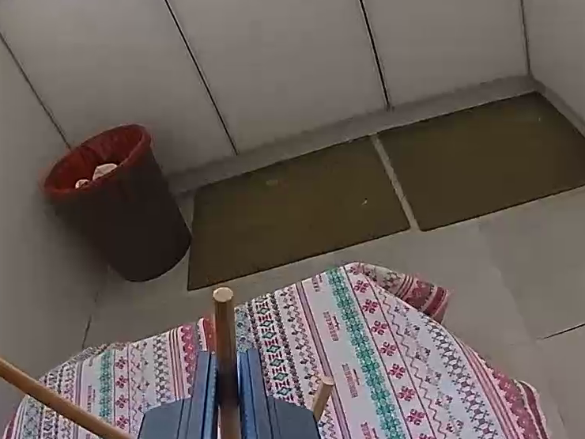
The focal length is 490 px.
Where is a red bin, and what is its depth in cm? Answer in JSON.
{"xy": [125, 213], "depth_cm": 100.8}
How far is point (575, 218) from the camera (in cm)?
78.0
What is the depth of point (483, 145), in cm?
102.5
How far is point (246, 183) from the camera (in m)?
1.266
